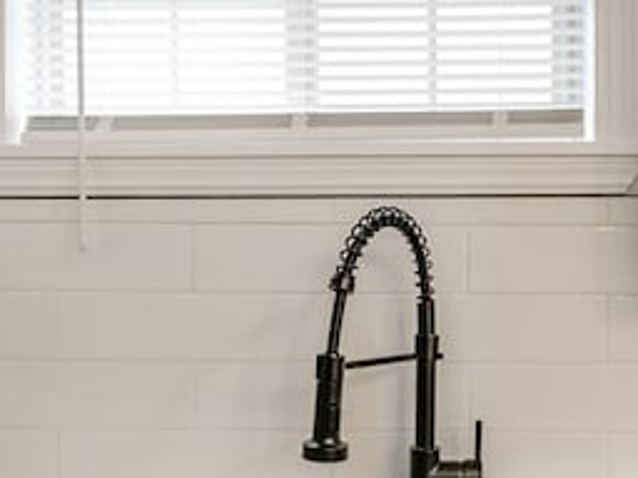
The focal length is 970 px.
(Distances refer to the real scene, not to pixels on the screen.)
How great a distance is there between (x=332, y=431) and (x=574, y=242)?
1.52 ft

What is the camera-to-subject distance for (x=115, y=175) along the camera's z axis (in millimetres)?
1438

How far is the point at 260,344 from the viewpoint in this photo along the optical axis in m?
1.41

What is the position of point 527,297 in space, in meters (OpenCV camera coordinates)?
(0.30, 0.08, 1.37)

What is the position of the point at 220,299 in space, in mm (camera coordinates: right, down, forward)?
(-140, 89, 1419)

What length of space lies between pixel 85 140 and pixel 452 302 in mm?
579

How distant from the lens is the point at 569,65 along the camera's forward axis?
58.4 inches

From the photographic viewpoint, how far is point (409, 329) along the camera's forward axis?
1.39 m

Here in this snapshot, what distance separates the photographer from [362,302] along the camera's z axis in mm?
1390

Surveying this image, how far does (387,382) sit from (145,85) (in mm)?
595

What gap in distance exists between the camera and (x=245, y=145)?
1.42m

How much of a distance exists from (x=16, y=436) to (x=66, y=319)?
19 centimetres

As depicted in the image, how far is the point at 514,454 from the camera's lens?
1362 millimetres

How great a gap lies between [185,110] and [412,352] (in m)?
0.52

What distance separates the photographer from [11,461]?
144 centimetres

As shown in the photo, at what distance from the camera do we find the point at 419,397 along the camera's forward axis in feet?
4.09

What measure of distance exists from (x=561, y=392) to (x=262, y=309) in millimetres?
446

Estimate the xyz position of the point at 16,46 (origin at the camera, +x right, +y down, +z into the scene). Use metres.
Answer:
(-0.45, -0.29, 1.52)
